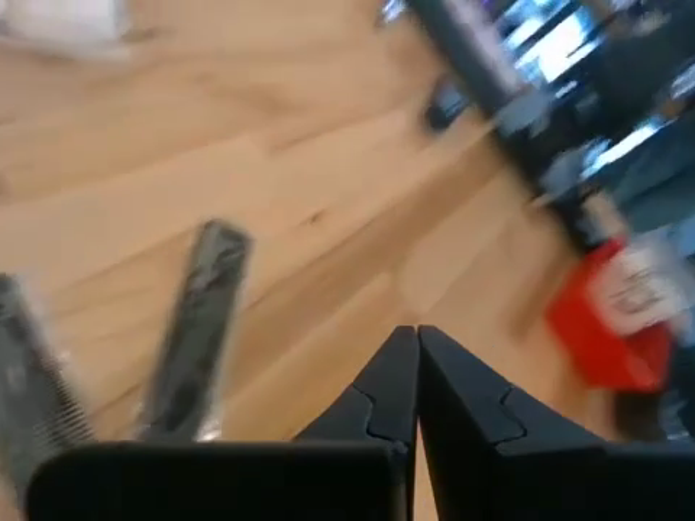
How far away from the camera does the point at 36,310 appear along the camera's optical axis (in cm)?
20.9

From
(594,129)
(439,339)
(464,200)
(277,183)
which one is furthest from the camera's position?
(594,129)

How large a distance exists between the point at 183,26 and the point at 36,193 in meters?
0.17

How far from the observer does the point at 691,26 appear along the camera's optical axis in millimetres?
421

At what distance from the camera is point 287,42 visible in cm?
38.7

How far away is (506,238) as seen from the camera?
469 mm

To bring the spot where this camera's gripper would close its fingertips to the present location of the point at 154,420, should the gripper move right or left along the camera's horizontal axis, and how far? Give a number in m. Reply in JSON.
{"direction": "left", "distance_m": 0.105}

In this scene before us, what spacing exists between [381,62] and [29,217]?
349mm

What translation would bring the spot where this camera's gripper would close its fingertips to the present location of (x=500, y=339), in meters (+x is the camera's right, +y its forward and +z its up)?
(0.113, 0.285, -0.048)

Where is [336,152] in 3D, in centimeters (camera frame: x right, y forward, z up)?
(-0.8, 36.8, 8.4)

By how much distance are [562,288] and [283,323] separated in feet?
1.13

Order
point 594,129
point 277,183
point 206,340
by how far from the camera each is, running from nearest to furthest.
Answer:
point 206,340, point 277,183, point 594,129

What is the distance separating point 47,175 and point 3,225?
0.03 metres

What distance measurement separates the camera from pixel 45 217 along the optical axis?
227 mm

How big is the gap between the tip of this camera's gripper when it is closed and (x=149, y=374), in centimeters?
16.3

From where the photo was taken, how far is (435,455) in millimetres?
83

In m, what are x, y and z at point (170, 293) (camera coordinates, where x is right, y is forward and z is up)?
(-0.090, 0.246, -0.017)

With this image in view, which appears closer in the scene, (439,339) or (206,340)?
(439,339)

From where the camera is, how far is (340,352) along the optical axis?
0.959 feet

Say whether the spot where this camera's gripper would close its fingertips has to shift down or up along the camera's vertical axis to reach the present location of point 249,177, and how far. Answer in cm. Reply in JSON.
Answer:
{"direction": "up", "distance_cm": 7.4}

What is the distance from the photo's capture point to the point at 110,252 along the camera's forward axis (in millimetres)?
237

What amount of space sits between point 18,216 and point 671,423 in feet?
1.79

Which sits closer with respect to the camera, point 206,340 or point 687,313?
point 206,340

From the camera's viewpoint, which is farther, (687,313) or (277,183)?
(687,313)

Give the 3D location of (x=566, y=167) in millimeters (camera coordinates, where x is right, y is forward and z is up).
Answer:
(260, 538, 111)

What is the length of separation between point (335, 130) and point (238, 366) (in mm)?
209

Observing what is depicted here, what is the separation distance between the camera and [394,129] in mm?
428
